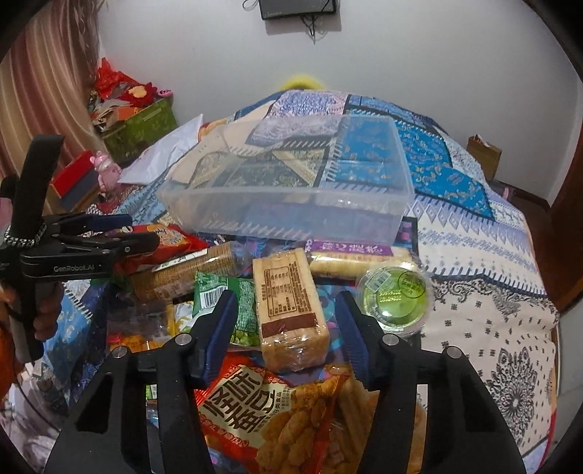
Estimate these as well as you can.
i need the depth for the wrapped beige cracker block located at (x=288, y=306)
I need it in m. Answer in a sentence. Measured from the camera, the wrapped beige cracker block located at (x=288, y=306) is 0.127m away.
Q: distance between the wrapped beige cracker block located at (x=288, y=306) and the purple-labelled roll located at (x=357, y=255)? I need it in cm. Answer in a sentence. The estimated distance from the purple-labelled roll located at (x=357, y=255) to the wrapped beige cracker block located at (x=288, y=306) is 8.1cm.
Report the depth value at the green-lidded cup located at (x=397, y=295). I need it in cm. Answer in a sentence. From where the picture was taken, the green-lidded cup located at (x=397, y=295) is about 14.0cm away.
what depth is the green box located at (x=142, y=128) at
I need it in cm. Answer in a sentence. The green box located at (x=142, y=128) appears at a camera distance of 114.7cm.
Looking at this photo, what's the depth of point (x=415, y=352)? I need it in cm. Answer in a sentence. From the viewpoint of this photo, point (x=415, y=352) is 6.4cm away.
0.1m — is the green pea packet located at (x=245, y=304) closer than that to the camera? No
